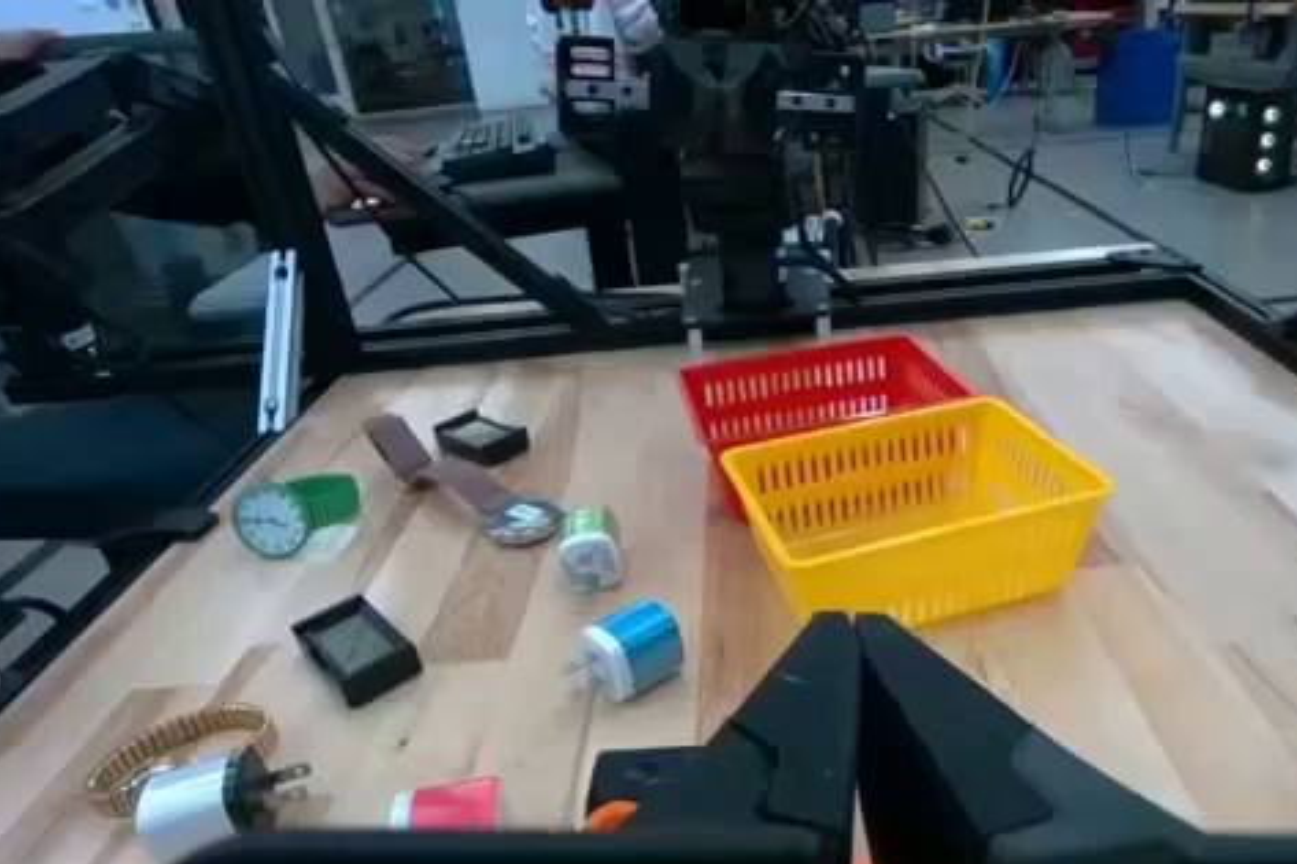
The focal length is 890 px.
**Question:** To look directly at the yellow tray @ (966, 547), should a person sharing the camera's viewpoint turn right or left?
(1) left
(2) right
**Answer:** (2) right

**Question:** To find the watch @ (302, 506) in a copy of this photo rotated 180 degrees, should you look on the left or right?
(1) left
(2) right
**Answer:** (2) right

